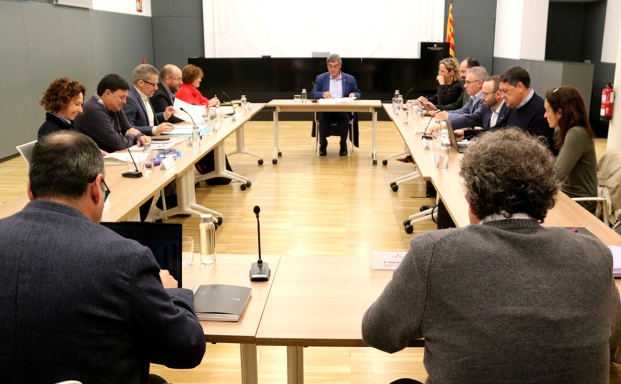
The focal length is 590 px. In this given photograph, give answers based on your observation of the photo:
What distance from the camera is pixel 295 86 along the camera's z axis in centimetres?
1031

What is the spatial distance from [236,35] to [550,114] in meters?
8.77

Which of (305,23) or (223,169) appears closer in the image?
(223,169)

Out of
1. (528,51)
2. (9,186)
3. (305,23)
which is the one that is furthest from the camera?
(305,23)

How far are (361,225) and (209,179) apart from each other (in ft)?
6.77

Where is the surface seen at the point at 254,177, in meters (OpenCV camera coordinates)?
(-0.62, -0.16, 6.49)

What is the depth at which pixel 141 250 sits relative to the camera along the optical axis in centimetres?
133

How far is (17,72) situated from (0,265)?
696 centimetres

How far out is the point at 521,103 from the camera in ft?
13.8

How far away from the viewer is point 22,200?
3.02 meters

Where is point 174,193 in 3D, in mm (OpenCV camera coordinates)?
(-1251, 17, 5371)

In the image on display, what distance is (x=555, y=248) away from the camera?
49.8 inches

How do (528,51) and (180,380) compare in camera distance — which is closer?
(180,380)

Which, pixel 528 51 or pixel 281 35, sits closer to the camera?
pixel 528 51

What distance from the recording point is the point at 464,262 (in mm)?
1241

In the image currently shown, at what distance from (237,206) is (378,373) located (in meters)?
2.96

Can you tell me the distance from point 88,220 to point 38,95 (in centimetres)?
731

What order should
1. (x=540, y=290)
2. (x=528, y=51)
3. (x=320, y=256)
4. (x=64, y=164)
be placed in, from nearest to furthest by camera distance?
(x=540, y=290) → (x=64, y=164) → (x=320, y=256) → (x=528, y=51)

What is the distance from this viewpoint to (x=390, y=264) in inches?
85.4

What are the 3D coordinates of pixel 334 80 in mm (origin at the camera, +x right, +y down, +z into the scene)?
(321, -1489, 7816)

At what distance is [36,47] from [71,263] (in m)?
7.48

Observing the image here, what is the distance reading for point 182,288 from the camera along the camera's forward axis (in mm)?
1971

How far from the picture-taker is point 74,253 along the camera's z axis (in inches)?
50.5
